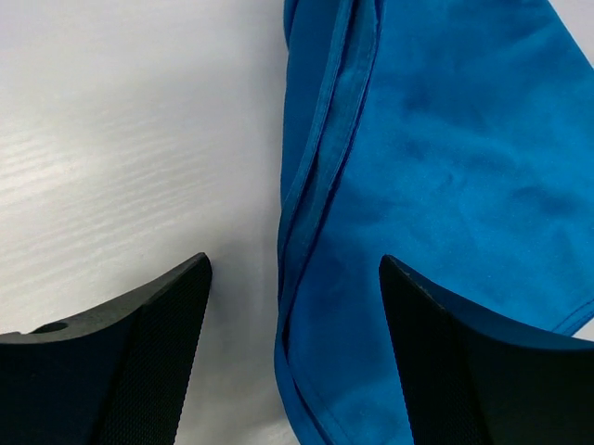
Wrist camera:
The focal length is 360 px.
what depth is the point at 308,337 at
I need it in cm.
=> around 15.9 centimeters
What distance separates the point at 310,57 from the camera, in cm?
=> around 17.0 centimeters
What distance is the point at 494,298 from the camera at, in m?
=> around 0.184 meters
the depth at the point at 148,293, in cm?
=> around 10.2 centimeters
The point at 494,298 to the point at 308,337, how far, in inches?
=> around 3.9 inches
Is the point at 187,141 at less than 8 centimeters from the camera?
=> no
